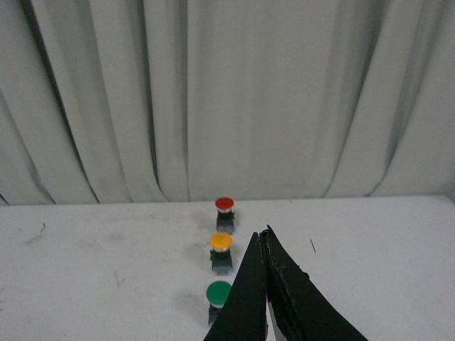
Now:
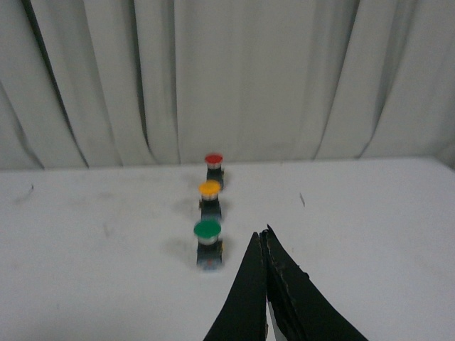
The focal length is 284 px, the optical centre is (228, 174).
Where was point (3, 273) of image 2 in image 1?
[15, 329]
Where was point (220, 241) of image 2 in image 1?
hidden
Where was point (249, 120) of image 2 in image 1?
[259, 161]
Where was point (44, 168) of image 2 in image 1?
[56, 203]
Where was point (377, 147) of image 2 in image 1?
[388, 186]
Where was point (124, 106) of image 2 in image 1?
[135, 149]
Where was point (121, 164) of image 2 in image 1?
[132, 200]
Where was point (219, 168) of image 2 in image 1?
[229, 212]
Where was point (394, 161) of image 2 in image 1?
[405, 200]
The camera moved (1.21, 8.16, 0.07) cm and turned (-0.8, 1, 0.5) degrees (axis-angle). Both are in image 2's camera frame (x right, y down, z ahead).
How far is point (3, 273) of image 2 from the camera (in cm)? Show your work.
Match in image 1: (15, 329)
Lens distortion: small
Corrected for the turn = (15, 329) rotated by (0.8, -1, -0.5) degrees = (10, 328)
Disparity in y = 328 - 273 = 55 px
Pixels from centre = 328 - 174 = 154 px
Depth = (focal length * move down - pixels from centre * move ahead) / disparity = (284 * 8.16 - 154 * 0.07) / 55 = (2317.44 - 10.78) / 55 = 2306.66 / 55 = 41.9 cm
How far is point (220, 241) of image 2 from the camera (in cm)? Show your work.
Match in image 1: hidden, so can't triangulate
Depth ~ 40.7 cm
